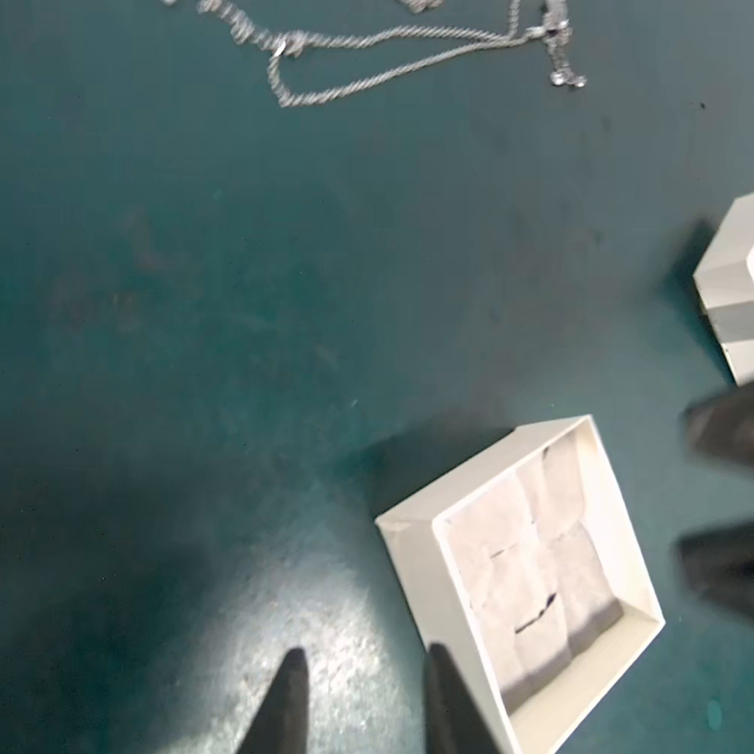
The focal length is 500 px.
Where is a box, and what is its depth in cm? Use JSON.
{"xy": [425, 528], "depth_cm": 13.5}
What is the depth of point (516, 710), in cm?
15.5
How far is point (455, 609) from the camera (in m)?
0.14
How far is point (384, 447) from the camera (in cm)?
16.4
